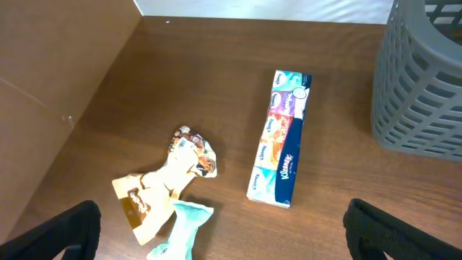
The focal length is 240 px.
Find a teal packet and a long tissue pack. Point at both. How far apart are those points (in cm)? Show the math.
Teal packet: at (195, 213), depth ≈ 42.9 cm
Long tissue pack: at (271, 184), depth ≈ 39.5 cm
Offset across the image ≈ 14.7 cm
Depth offset = 42.9 − 39.5 = 3.4 cm
Straight-line distance = √(offset across the image² + depth offset²) = √(14.7² + 3.4²) = 15.1 cm
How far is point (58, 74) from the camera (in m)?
0.557
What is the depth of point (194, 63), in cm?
63.1
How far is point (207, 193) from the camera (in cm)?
46.7
